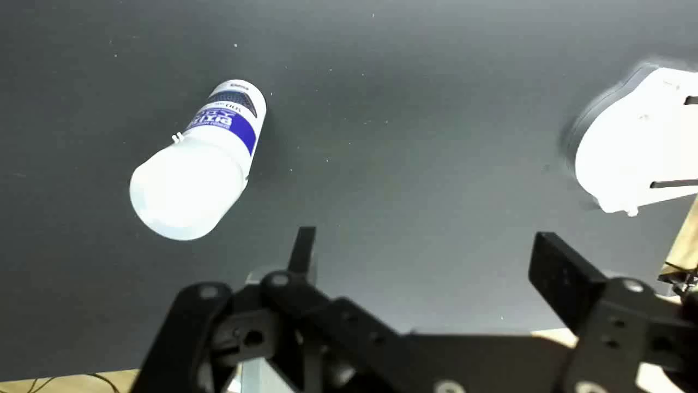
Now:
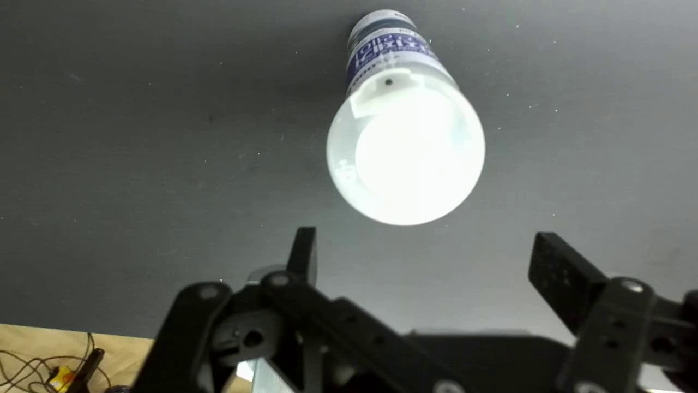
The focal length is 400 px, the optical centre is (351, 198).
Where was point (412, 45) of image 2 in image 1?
[210, 118]
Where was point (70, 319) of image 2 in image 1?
[65, 367]
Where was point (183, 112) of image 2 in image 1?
[107, 184]
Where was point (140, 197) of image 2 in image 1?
[94, 255]
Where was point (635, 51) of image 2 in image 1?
[427, 67]
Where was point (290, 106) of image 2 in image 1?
hidden
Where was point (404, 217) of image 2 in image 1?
[190, 234]
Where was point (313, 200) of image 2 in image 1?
[229, 228]
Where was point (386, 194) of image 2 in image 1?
[174, 223]
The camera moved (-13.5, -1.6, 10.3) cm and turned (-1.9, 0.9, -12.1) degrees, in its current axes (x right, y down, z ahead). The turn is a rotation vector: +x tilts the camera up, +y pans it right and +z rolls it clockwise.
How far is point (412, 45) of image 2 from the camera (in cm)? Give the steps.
In image 1: (210, 118)
Lens distortion: small
Corrected for the turn = (210, 118) rotated by (1.9, -0.9, 12.1) degrees = (223, 75)
Shift in x = 223 − 412 = -189 px
Pixels from centre = 223 − 351 = -128 px
Depth = (focal length × move right − pixels from centre × move ahead) ÷ shift = (400 × (-13.5) − (-128) × 10.3) ÷ (-189) = (-5400 − (-1318.4)) ÷ (-189) = -4081.6 ÷ (-189) = 21.6 cm
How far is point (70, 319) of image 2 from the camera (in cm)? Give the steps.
In image 1: (65, 367)
Lens distortion: small
Corrected for the turn = (65, 367) rotated by (1.9, -0.9, 12.1) degrees = (31, 290)
Shift in x = 31 − 70 = -39 px
Pixels from centre = 31 − 351 = -320 px
Depth = (focal length × move right − pixels from centre × move ahead) ÷ shift = (400 × (-13.5) − (-320) × 10.3) ÷ (-39) = (-5400 − (-3296)) ÷ (-39) = -2104 ÷ (-39) = 53.9 cm
